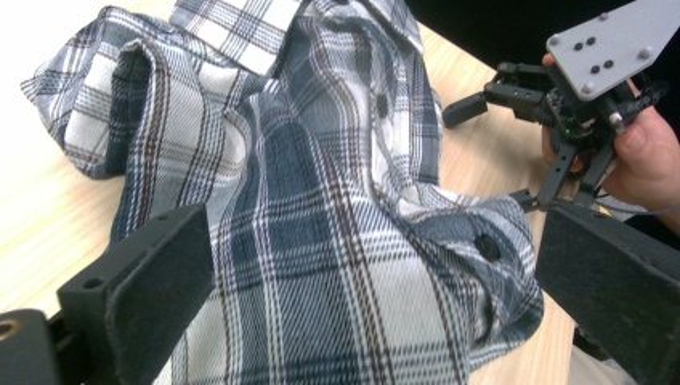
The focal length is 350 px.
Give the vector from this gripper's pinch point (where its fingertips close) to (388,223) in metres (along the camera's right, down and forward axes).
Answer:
(0.005, 0.002, -0.012)

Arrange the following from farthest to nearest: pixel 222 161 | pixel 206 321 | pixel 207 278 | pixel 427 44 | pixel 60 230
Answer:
pixel 427 44 > pixel 60 230 > pixel 222 161 > pixel 206 321 > pixel 207 278

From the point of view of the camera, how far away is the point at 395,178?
0.525ft

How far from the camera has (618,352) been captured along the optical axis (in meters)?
0.071

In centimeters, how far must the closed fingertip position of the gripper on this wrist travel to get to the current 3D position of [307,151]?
3.0

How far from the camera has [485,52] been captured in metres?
0.510

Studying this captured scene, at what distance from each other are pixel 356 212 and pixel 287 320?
1.43 inches

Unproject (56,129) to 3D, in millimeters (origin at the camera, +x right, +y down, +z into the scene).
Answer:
(-136, -31, 165)

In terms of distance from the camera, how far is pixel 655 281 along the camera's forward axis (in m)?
0.063

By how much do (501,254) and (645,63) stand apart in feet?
0.561

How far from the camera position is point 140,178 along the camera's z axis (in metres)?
0.128

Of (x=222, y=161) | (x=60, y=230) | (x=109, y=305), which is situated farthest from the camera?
(x=60, y=230)

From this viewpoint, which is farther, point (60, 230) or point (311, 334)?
point (60, 230)

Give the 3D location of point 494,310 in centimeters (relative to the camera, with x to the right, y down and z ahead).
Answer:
(5.1, 3.9, 11.5)

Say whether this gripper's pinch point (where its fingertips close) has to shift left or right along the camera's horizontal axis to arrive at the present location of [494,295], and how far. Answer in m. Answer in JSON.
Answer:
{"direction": "right", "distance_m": 0.042}

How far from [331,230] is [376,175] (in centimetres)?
4.6

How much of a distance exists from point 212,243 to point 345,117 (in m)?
0.071

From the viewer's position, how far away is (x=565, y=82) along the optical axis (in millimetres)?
245

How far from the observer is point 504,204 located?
0.150 meters

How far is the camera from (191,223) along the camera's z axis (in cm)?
7.9

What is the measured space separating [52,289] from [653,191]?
1.340ft

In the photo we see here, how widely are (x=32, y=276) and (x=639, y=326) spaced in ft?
0.809

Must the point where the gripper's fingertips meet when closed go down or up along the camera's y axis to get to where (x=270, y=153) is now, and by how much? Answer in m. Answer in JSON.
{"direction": "up", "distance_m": 0.022}

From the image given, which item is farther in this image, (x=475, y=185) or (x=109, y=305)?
(x=475, y=185)

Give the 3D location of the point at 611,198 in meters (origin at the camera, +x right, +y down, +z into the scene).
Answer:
(0.239, 0.005, 0.303)

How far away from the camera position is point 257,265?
10.9cm
